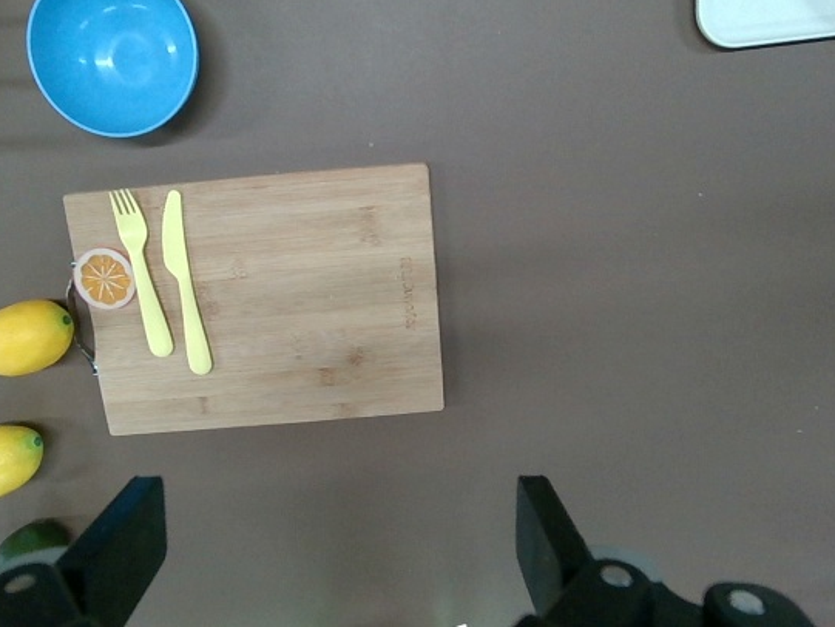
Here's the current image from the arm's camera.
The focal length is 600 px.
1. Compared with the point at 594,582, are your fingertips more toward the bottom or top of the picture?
The fingertips are closer to the top edge than the point at 594,582.
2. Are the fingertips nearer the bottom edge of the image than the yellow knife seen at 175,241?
Yes.
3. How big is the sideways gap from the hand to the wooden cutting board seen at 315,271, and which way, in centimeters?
5.0 centimeters to the left.
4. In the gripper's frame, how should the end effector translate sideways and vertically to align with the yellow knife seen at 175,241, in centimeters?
Shift 17.7 centimeters to the left and 4.8 centimeters up.
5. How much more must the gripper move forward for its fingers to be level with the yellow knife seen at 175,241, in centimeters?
Still 38.5 centimeters.
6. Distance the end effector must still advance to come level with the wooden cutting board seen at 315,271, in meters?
It's 0.391 meters.
